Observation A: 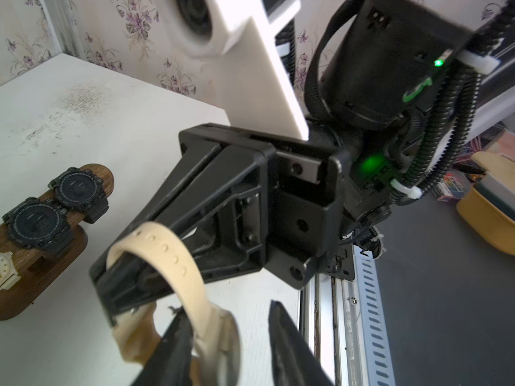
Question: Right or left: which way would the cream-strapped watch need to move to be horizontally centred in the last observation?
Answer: right

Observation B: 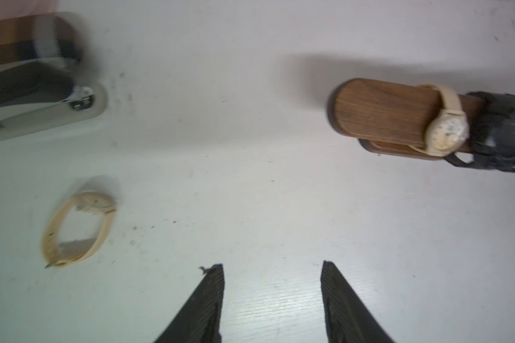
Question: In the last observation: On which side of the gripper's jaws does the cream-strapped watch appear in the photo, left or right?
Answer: right

